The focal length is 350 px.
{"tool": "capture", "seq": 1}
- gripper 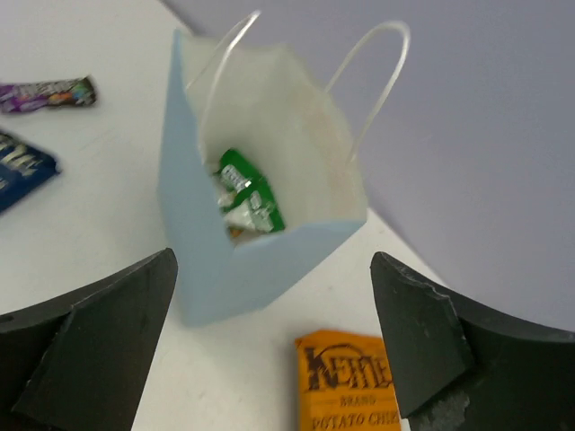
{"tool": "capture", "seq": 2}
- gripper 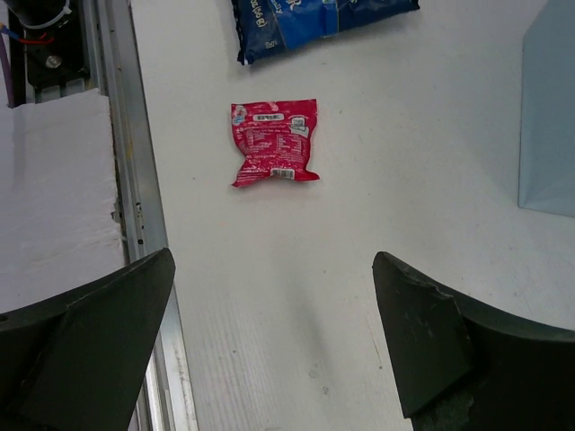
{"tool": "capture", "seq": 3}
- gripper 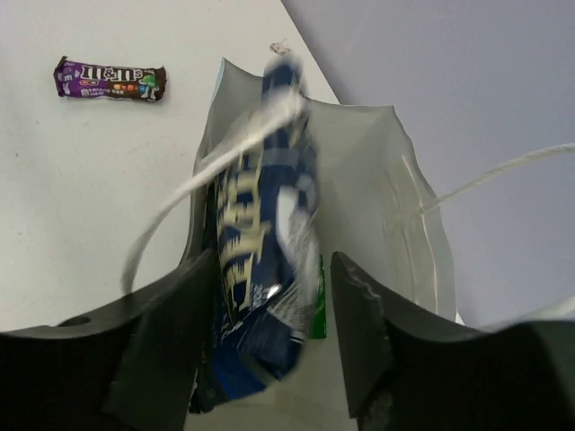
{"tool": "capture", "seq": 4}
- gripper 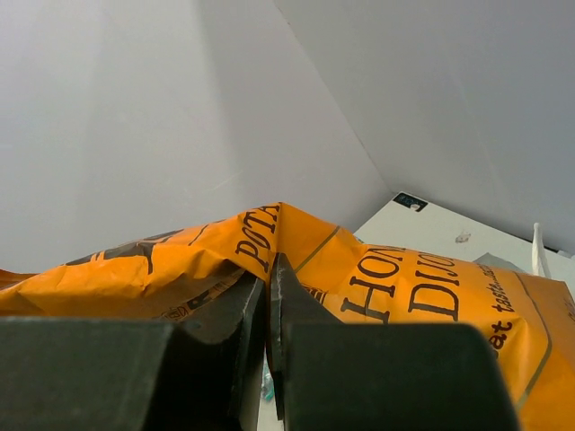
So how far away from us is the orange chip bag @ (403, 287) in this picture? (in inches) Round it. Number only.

6

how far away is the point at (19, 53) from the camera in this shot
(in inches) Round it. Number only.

25

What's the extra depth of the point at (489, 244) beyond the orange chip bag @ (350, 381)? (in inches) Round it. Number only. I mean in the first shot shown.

4

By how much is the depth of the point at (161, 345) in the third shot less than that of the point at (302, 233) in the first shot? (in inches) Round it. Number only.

7

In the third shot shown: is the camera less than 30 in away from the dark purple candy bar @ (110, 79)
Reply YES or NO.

YES.

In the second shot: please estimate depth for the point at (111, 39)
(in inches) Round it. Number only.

18

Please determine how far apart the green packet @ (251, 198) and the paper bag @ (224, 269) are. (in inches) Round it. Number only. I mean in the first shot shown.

8

